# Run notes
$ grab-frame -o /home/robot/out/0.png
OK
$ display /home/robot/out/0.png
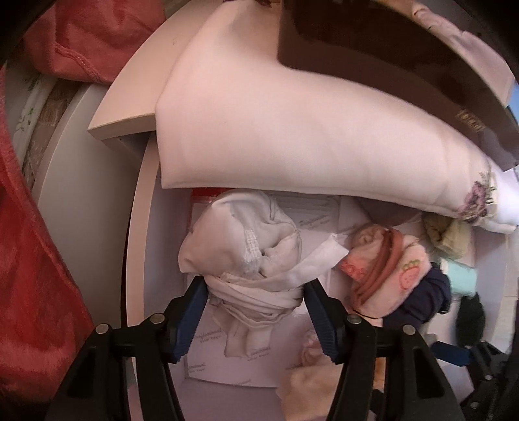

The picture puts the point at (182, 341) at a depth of 69 mm.
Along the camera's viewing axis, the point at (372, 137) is 71 mm out.
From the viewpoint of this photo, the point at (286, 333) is 166 mm away.
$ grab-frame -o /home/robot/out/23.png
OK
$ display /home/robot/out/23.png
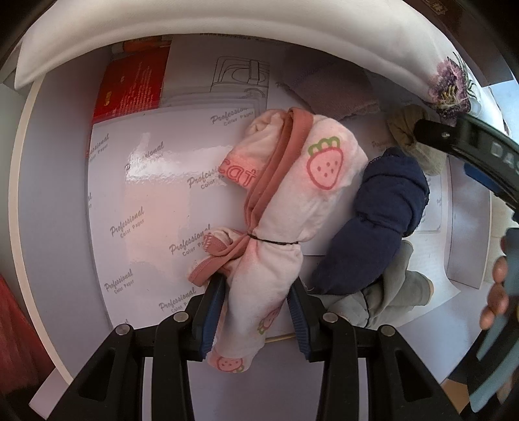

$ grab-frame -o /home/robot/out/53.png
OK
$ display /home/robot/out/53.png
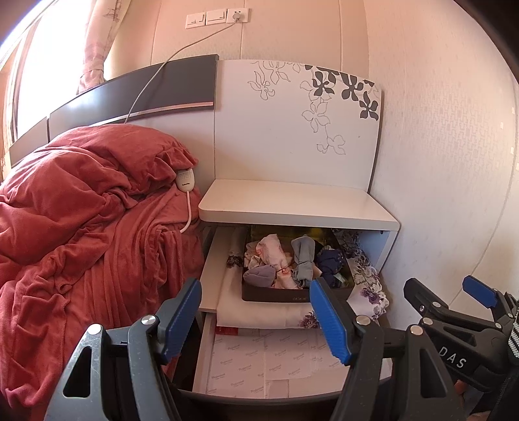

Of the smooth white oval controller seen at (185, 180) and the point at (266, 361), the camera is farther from the smooth white oval controller seen at (185, 180).
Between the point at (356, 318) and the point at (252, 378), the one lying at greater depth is the point at (252, 378).
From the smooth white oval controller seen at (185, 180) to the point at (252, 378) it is 561 mm.
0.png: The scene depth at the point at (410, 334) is 55 mm.
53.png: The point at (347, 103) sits 509 mm from the camera.
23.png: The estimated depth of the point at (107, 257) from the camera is 136 mm.
